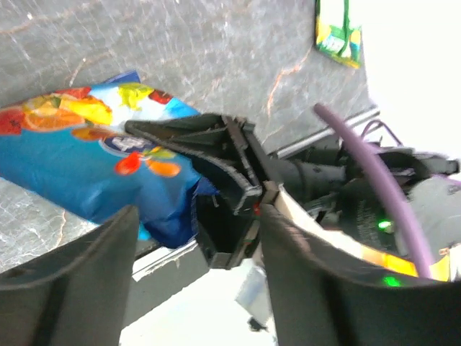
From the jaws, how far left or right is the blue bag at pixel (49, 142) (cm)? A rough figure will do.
10 cm left
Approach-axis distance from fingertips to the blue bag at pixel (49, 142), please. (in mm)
About 74 mm
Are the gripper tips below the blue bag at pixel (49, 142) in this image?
Yes
